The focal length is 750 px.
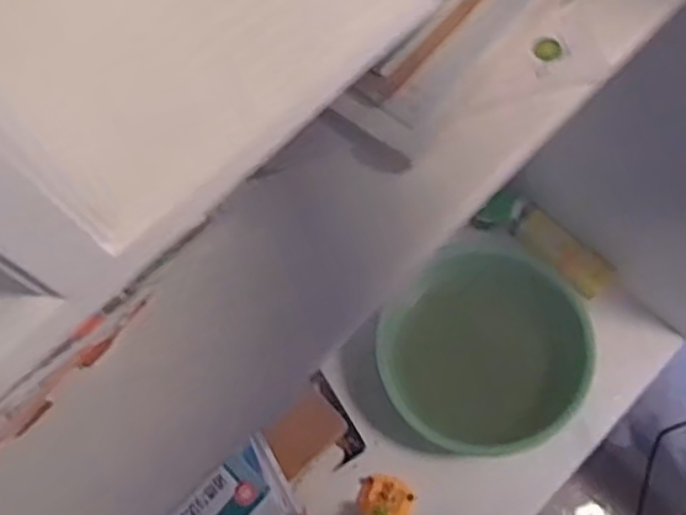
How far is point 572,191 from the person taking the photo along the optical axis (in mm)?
1006

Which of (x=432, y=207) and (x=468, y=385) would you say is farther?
(x=468, y=385)

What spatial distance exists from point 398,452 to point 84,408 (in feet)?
2.132

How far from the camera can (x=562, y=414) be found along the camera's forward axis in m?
1.021

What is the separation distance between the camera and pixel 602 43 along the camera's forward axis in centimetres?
51.2

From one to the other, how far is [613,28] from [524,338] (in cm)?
58.6

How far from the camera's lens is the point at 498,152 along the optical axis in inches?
19.83

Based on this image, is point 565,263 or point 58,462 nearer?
point 58,462

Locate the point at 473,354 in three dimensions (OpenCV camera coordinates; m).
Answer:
(0.183, 0.136, 1.045)

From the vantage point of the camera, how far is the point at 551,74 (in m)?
0.504

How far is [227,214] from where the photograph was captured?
0.486 m

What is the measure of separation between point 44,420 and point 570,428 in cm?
76.5

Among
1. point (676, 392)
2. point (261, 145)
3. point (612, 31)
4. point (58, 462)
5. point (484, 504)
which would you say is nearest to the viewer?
point (261, 145)

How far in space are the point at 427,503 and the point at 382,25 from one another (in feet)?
2.872

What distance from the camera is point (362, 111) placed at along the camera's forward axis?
1.605ft

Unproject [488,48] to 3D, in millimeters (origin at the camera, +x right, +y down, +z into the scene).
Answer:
(98, -141, 500)

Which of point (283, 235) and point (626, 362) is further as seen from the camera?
point (626, 362)

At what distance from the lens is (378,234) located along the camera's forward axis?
0.495m

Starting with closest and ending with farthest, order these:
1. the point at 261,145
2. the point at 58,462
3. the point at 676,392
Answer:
the point at 261,145 → the point at 58,462 → the point at 676,392

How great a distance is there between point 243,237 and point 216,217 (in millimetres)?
22

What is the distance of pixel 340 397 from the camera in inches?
40.87

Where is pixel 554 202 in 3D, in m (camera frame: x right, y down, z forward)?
(0.298, -0.077, 1.041)

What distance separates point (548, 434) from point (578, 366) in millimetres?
102
